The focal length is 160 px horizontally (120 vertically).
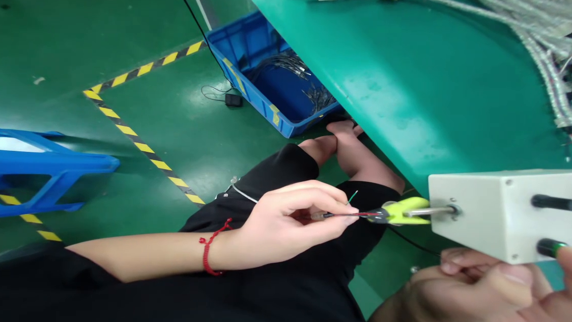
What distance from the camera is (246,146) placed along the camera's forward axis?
918 millimetres

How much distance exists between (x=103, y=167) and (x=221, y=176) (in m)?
0.61

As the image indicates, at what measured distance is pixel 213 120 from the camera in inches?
35.26

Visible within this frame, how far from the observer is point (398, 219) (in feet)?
0.47

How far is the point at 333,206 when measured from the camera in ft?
0.45

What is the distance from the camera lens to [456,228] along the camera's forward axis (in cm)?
15.1

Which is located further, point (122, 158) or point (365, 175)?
point (122, 158)

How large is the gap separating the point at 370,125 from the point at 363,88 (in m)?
0.05

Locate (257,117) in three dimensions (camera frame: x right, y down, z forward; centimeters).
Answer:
(-15.9, -31.7, 91.3)

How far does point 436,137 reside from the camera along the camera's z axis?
188mm

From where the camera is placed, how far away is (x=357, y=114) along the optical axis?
0.599 ft

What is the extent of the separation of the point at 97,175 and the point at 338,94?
1283 millimetres

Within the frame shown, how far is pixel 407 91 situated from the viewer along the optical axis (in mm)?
188

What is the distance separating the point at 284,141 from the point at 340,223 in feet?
2.72

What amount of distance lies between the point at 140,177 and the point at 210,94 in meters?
0.70

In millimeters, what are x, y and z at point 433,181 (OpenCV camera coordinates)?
(164, 31, 175)

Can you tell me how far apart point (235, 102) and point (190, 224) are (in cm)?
81.3

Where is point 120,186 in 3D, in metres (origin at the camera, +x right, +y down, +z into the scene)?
(-0.895, 0.182, 0.870)

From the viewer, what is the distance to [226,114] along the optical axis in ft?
2.94
